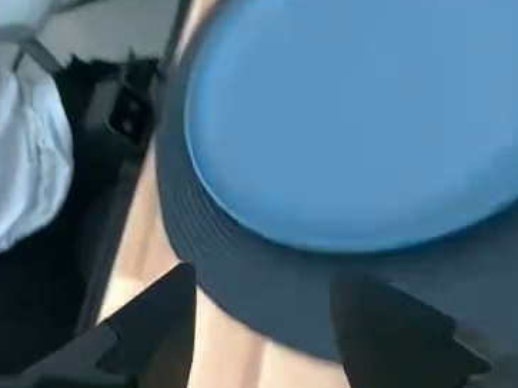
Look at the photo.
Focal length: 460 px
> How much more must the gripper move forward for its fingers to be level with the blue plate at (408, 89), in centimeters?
19.7
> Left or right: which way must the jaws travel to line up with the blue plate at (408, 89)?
right
